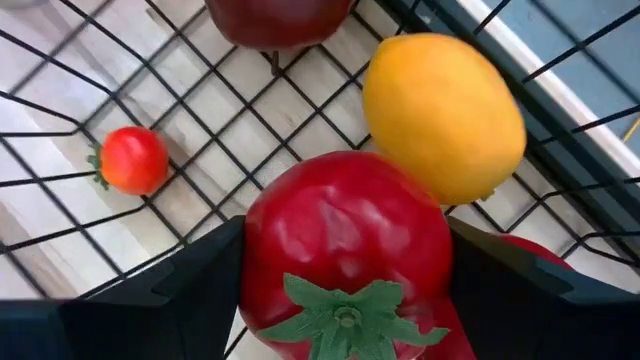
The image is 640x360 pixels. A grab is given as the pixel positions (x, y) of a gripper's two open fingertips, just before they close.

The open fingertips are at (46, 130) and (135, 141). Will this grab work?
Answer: No

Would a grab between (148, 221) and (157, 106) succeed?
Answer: Yes

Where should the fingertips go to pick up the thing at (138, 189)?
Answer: [[138, 206], [166, 120]]

